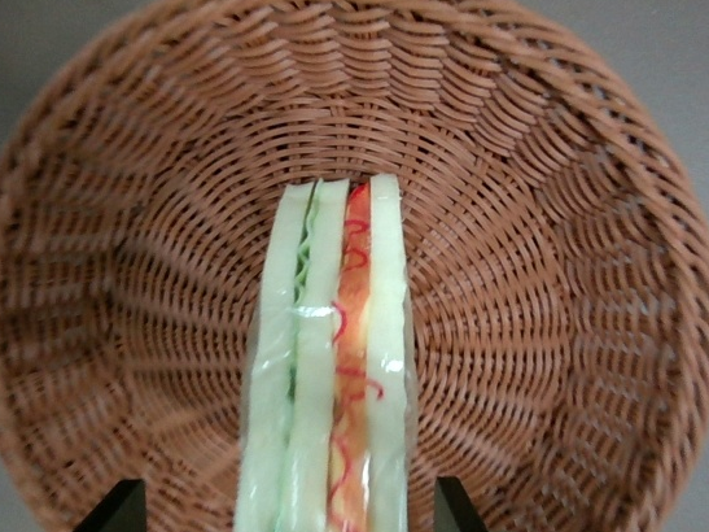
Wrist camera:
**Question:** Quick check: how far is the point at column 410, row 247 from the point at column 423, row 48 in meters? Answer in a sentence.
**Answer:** My estimate is 0.082 meters.

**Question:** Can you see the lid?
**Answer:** No

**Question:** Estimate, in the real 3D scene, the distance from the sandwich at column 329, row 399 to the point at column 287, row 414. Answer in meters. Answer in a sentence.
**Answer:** My estimate is 0.014 meters.

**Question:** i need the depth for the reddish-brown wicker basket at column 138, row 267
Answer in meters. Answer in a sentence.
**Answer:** It's roughly 0.233 meters from the lens.

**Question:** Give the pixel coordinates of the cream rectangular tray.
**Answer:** I don't see any cream rectangular tray in this image.

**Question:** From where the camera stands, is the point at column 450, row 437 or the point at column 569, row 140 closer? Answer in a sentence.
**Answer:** The point at column 569, row 140 is the nearer one.

